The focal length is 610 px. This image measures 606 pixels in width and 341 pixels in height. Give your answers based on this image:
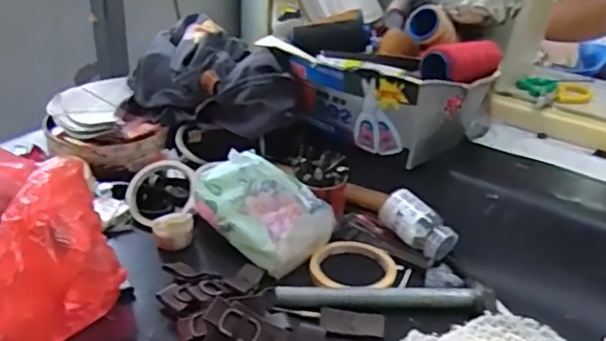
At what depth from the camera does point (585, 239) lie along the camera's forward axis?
2.240ft

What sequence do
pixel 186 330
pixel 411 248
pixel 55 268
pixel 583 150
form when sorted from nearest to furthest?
pixel 55 268, pixel 186 330, pixel 411 248, pixel 583 150

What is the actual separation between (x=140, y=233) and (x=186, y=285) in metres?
0.161

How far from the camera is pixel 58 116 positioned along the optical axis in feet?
2.784

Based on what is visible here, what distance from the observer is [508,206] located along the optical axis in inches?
28.44

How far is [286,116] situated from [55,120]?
33.5cm

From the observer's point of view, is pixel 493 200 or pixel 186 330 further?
pixel 493 200

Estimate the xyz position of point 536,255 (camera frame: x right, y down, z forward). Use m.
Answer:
(0.258, 0.096, 0.693)

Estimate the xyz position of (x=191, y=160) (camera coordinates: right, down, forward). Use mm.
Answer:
(-154, -13, 833)

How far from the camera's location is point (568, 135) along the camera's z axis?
85.7 centimetres

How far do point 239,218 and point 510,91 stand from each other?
1.663ft

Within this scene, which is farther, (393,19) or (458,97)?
(393,19)

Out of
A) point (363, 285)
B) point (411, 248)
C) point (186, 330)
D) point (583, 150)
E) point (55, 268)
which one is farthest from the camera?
point (583, 150)

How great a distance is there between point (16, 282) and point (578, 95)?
828 mm

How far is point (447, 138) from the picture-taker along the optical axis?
0.800m

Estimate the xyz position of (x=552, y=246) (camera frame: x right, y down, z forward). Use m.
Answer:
(0.274, 0.085, 0.691)

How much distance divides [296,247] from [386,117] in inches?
7.82

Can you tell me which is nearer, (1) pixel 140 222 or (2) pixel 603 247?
(2) pixel 603 247

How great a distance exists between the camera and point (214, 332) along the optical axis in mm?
531

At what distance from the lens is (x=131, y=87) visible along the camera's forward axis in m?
0.907

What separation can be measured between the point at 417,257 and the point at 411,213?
0.167 feet

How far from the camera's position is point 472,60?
0.730m

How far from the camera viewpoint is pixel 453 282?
67.5cm
